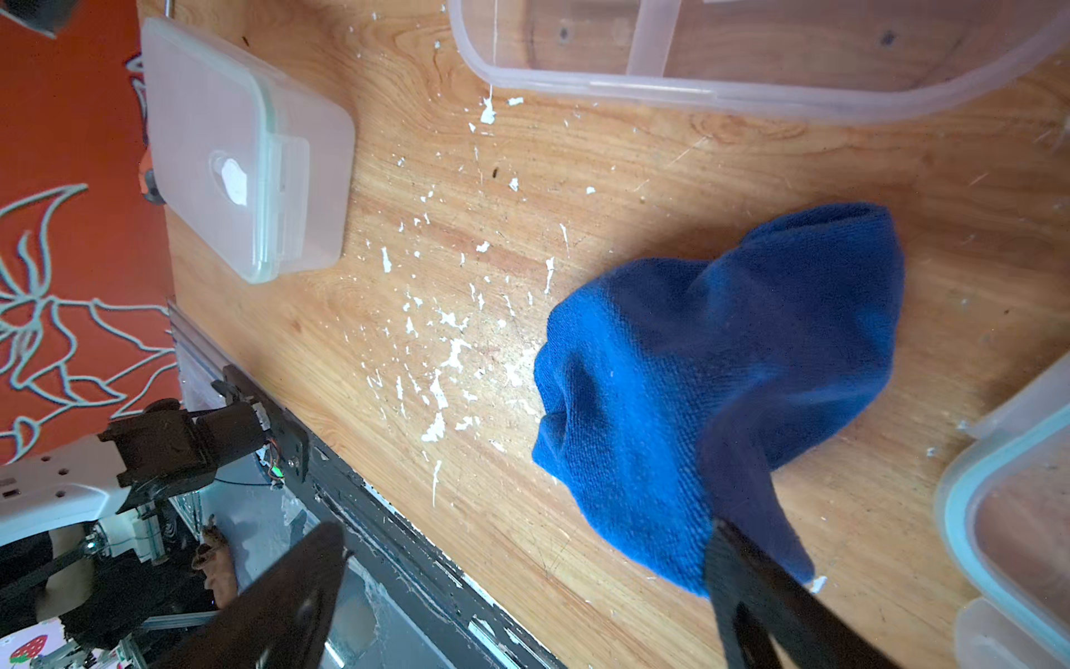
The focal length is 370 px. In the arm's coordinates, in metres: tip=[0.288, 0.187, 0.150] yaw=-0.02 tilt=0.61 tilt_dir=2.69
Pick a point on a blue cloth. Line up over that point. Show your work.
Blue cloth: at (704, 368)
Going straight down, the gripper lands at: (600, 448)
Offset right in the picture ≈ 0.030 m
Offset up in the picture ≈ 0.032 m
Picture right, in the arm's axes = (cos(yaw), sin(yaw)) = (cos(-0.02), sin(-0.02)) = (1.000, -0.020)
Picture up, in the arm's axes = (-sin(yaw), cos(yaw)) = (0.020, 1.000)
Move = offset right × picture right + offset up × picture up = 0.030 × (1.000, -0.020) + 0.032 × (0.020, 1.000) = (0.031, 0.031) m
Target = tip + move = (0.288, 0.187) + (0.031, 0.031) = (0.319, 0.218) m
Distance to move = √(0.031² + 0.031²) = 0.044 m
Lined up before moving (within 0.02 m)? 0.044 ≥ 0.02, so no
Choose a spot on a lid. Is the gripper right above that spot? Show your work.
Lid: at (209, 105)
Going straight down, the gripper lands at: (600, 448)
Offset right in the picture ≈ -0.298 m
Offset up in the picture ≈ 0.153 m
Picture right, in the arm's axes = (cos(yaw), sin(yaw)) = (cos(-0.02), sin(-0.02)) = (1.000, -0.020)
Picture up, in the arm's axes = (-sin(yaw), cos(yaw)) = (0.020, 1.000)
Move = offset right × picture right + offset up × picture up = -0.298 × (1.000, -0.020) + 0.153 × (0.020, 1.000) = (-0.295, 0.159) m
Target = tip + move = (0.288, 0.187) + (-0.295, 0.159) = (-0.007, 0.346) m
Distance to move = √((-0.295)² + 0.159²) = 0.335 m
Lined up (within 0.02 m)? 0.335 ≥ 0.02, so no
